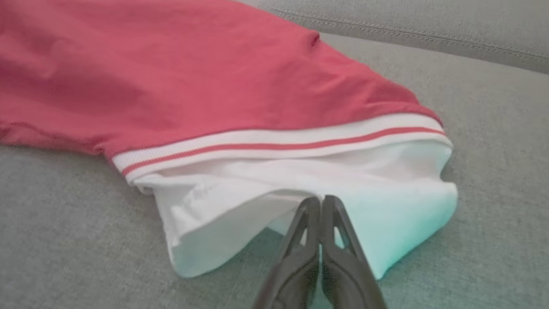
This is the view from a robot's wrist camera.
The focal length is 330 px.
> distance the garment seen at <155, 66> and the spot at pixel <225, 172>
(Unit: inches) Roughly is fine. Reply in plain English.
The distance from the garment seen at <155, 66> to the spot at pixel <225, 172> is 4 inches.
